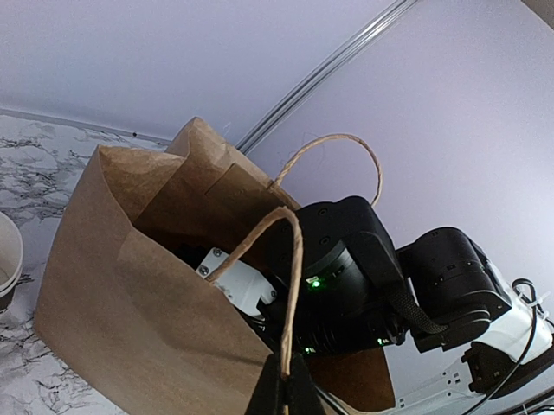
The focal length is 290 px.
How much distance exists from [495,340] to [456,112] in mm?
550

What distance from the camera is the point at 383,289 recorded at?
0.17 meters

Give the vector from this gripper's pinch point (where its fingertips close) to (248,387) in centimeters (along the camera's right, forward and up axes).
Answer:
(-2.1, 5.9, -5.1)

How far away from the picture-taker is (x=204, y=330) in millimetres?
141

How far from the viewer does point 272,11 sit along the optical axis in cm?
52.3

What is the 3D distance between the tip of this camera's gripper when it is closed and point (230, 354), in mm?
62

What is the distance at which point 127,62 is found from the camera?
1.517 feet

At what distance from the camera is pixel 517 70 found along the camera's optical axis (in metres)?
0.48

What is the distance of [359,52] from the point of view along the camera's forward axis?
27.64 inches

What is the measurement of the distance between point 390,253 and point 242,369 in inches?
4.19

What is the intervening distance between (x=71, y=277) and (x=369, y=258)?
18.9 centimetres

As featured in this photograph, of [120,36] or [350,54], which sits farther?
[350,54]

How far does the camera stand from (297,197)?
79.5 cm

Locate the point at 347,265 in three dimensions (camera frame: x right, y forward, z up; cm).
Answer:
(3.6, 15.6, -2.9)

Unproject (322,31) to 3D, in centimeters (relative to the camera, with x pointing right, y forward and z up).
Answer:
(10.0, 63.1, 45.5)

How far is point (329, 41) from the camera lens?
0.67 metres

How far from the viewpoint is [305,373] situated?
0.251ft

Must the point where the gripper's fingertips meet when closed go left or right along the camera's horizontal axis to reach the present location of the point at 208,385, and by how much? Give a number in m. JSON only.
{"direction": "left", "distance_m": 0.049}

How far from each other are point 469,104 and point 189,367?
28.37 inches

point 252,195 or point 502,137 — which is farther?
point 502,137

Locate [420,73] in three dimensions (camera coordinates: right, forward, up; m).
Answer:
(0.343, 0.615, 0.349)

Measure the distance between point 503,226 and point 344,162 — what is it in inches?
16.53

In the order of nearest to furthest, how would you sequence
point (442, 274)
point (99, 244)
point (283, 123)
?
point (99, 244) < point (442, 274) < point (283, 123)

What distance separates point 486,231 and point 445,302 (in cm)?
50.6

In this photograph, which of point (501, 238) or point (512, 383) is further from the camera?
point (501, 238)

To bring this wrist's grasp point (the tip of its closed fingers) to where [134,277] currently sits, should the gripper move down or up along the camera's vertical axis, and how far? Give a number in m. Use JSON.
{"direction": "up", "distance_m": 0.019}

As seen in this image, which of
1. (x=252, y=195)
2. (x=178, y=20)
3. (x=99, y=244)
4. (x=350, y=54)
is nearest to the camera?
(x=99, y=244)
